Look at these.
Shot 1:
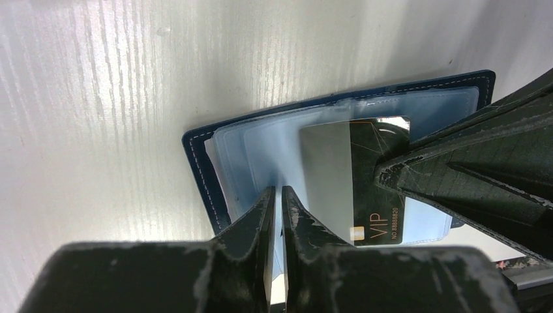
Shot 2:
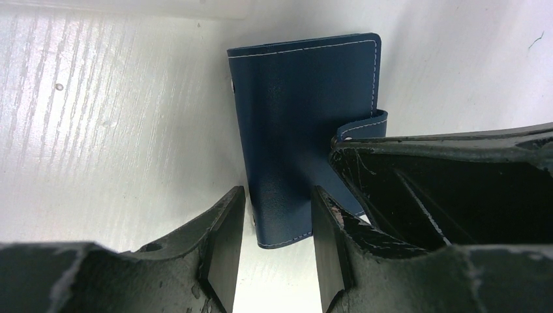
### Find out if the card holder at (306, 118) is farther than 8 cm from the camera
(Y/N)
Y

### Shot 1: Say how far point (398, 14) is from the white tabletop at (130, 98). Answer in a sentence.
The 3D distance between point (398, 14) and the white tabletop at (130, 98) comes to 13 cm.

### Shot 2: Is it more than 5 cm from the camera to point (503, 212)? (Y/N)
Y

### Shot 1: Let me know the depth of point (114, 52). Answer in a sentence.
From where the picture was taken, point (114, 52) is about 11 cm away.

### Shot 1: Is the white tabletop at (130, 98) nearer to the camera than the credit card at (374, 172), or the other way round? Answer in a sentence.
Between the credit card at (374, 172) and the white tabletop at (130, 98), the lens is nearest to the white tabletop.

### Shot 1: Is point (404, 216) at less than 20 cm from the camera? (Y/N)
Y

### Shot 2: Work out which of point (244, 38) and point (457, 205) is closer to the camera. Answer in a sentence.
Looking at point (244, 38) and point (457, 205), the camera sits closer to point (457, 205).

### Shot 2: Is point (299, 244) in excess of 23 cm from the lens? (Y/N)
N

